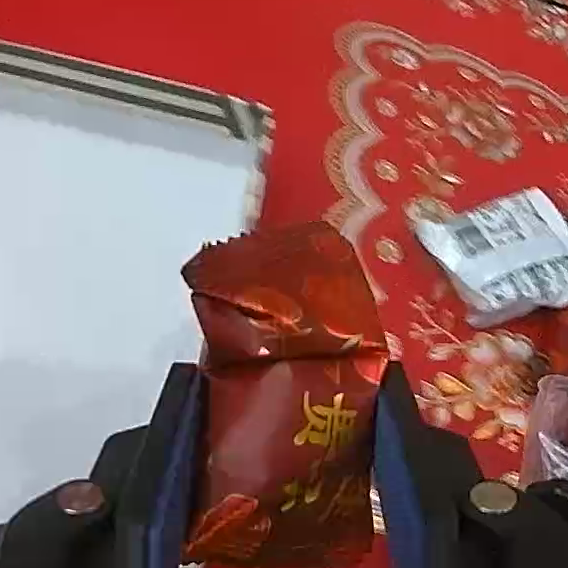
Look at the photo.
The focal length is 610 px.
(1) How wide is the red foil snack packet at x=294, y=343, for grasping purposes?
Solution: 3.0cm
